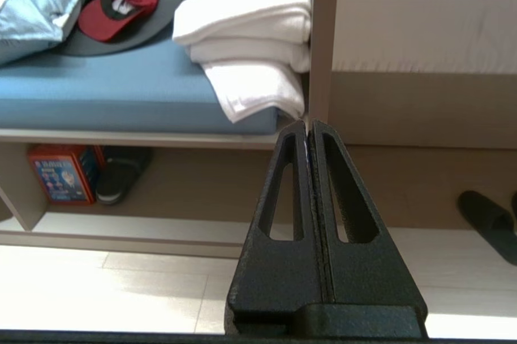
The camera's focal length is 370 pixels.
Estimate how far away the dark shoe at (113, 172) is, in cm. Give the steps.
True size ≈ 11.7 cm
Endpoints: (100, 170), (138, 178)
Size in the image = √((138 - 100)² + (178 - 170)²) = 39 px
Depth = focal length · true size / size in the image = 370 · 11.7 / 39 = 111.0 cm
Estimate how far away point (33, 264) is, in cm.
105.6
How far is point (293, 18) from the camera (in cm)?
77.2
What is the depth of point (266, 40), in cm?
79.7
